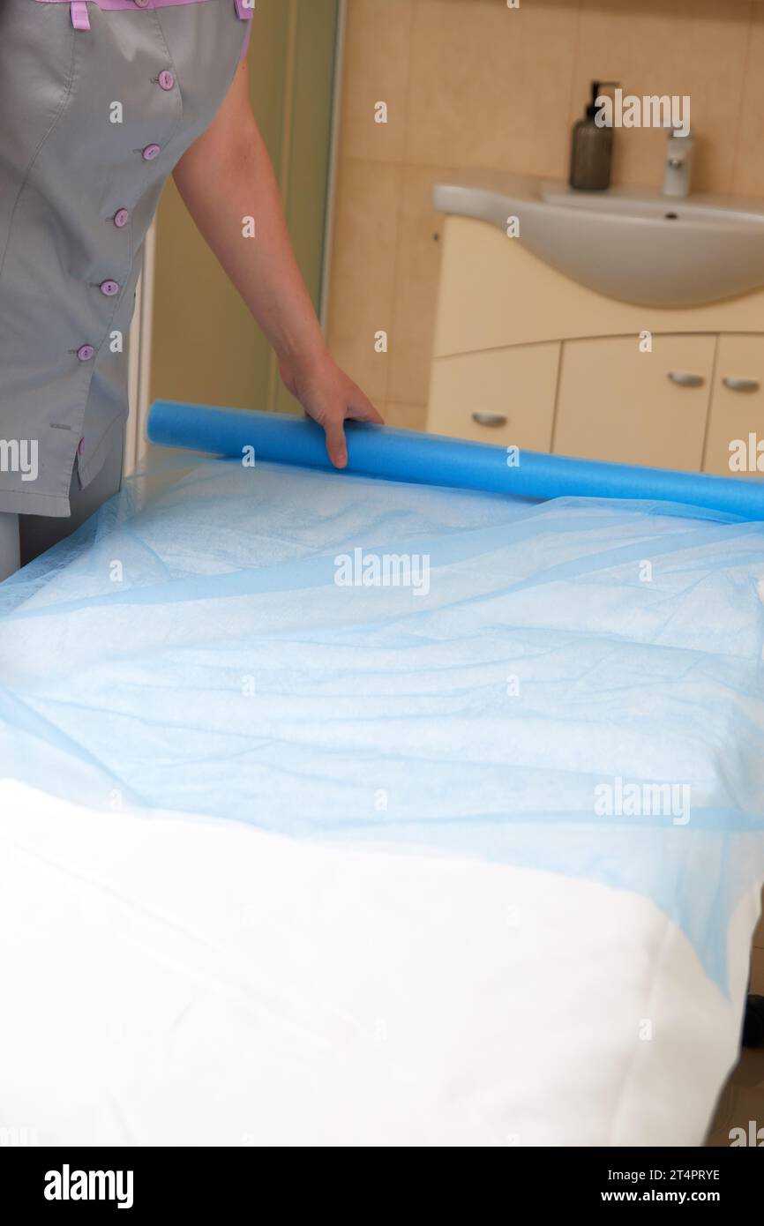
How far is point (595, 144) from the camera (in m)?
2.855
